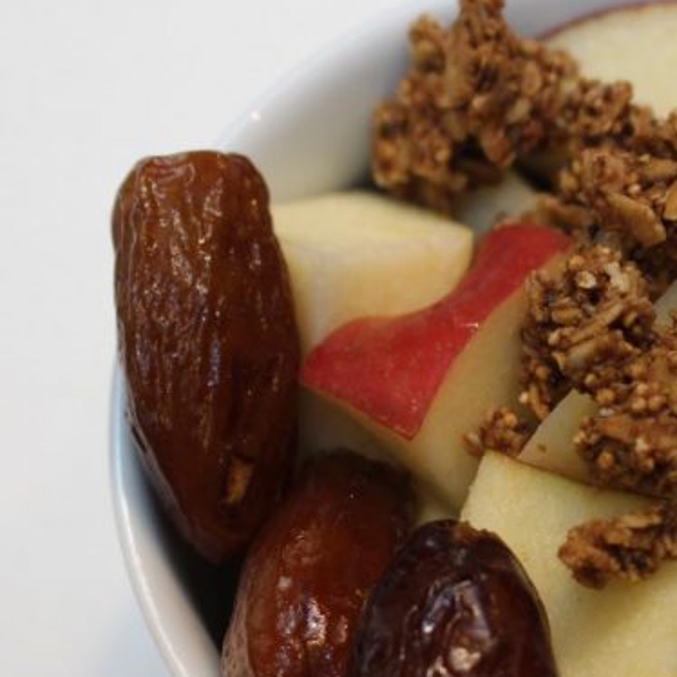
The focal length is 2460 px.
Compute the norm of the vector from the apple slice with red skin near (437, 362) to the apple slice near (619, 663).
I get 36 millimetres.
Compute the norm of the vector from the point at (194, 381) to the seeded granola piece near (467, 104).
I get 46 millimetres.
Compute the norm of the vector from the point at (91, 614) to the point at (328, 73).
I get 76 millimetres.
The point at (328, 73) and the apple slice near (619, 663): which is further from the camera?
The point at (328, 73).
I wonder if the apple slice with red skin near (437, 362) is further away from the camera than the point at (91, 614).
no
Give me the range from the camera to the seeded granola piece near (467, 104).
Maybe 257 millimetres.
